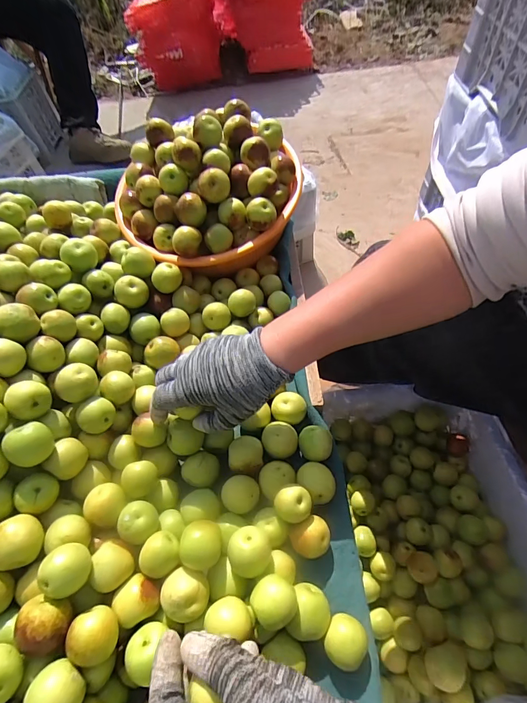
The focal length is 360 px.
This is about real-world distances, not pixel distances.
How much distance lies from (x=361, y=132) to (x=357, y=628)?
1690 millimetres

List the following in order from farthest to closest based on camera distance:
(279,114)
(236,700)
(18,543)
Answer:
(279,114) → (18,543) → (236,700)

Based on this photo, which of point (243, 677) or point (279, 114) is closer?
point (243, 677)

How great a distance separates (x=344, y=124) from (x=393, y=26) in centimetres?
103.9

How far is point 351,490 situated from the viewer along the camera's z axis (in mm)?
564

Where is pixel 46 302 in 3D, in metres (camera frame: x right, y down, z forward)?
(-0.233, -0.053, 0.388)

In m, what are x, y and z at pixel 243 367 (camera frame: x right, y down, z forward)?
(-0.017, 0.014, 0.312)

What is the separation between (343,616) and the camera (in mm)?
301

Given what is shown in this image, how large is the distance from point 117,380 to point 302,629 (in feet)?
0.934

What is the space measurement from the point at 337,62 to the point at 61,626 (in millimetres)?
2413

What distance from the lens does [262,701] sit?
193 mm

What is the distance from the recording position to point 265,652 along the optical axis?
29.2 cm

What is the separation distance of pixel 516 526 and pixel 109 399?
0.553 meters

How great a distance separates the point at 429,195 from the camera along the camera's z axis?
2.521 feet

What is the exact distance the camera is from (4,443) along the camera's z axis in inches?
11.87

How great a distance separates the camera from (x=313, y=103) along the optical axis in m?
1.687

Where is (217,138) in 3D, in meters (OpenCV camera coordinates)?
(-0.060, -0.279, 0.472)

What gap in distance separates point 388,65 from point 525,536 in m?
2.190

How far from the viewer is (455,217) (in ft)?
1.002

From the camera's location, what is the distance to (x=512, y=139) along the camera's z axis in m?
0.488

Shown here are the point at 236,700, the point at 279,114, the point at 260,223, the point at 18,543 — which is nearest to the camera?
the point at 236,700

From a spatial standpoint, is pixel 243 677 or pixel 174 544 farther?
pixel 174 544
